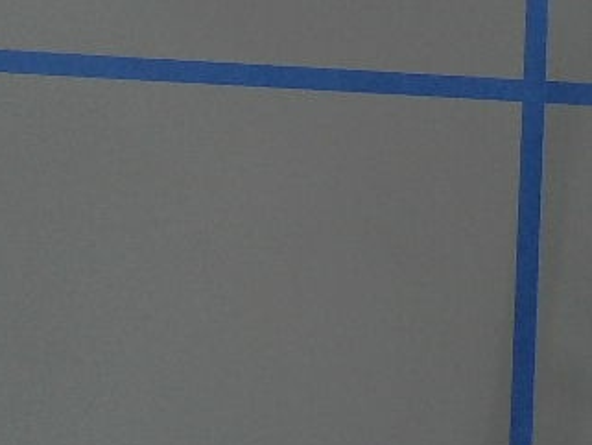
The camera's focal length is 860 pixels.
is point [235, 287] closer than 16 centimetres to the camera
No
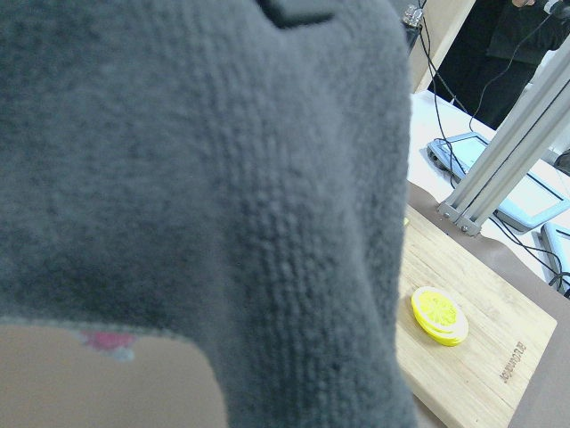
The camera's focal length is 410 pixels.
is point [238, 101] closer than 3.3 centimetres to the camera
No
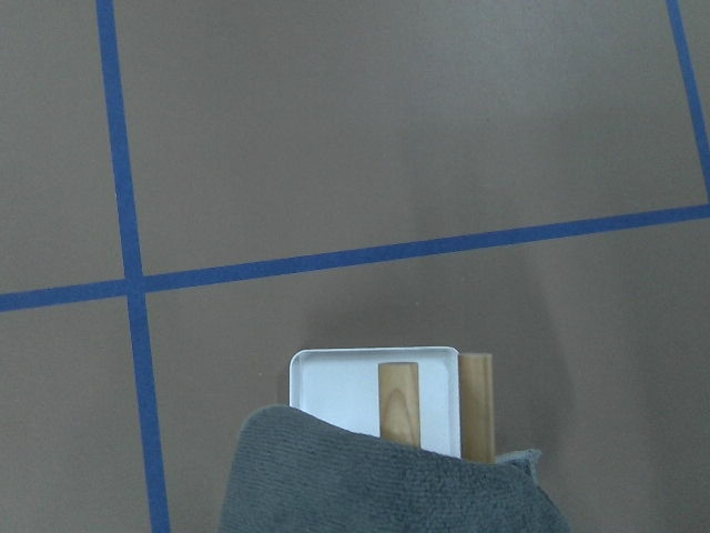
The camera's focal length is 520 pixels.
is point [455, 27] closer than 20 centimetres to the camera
No
